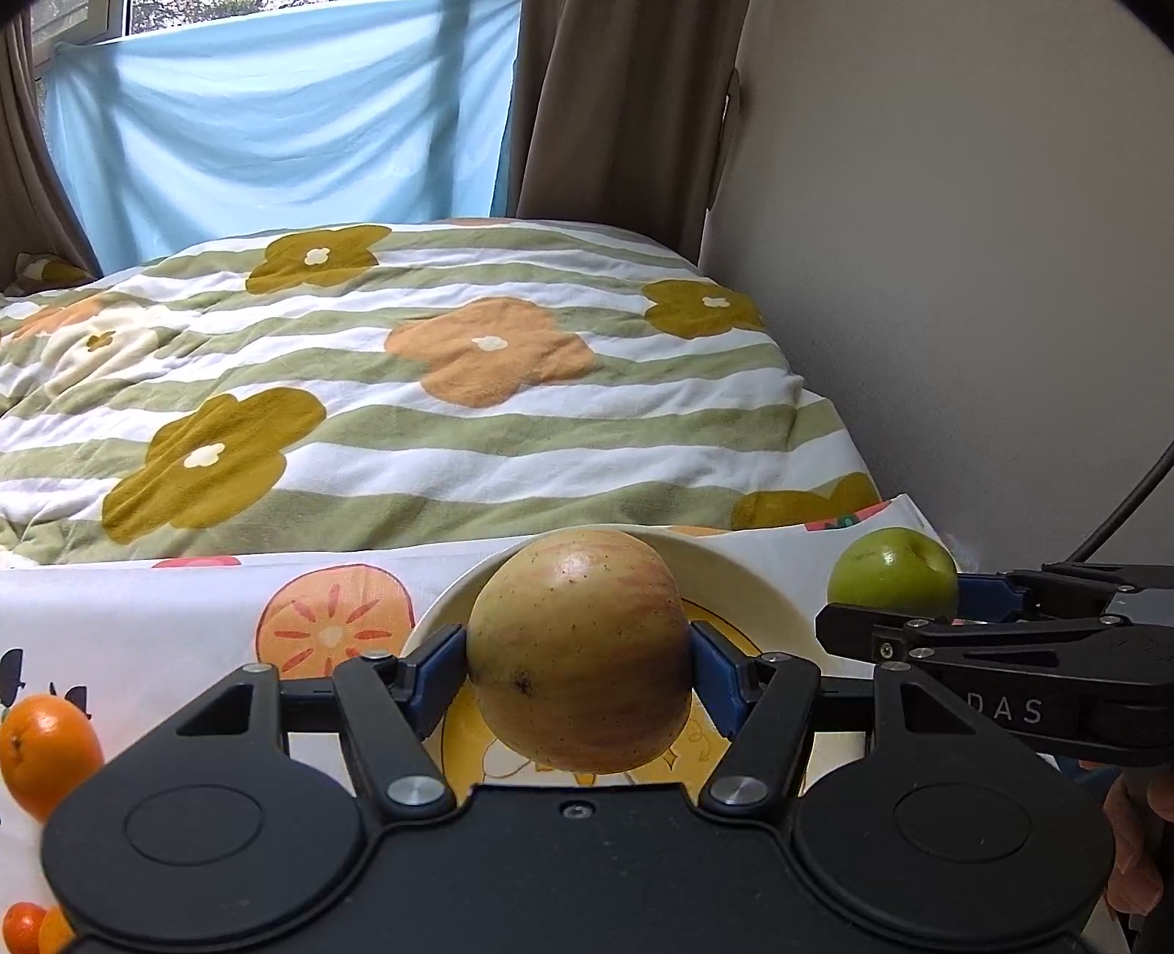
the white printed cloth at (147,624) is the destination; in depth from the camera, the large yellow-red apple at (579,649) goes farther
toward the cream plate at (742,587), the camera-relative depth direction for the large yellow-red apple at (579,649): farther
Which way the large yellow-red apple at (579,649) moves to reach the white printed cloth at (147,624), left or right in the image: left.
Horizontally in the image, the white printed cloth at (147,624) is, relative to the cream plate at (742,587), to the left.
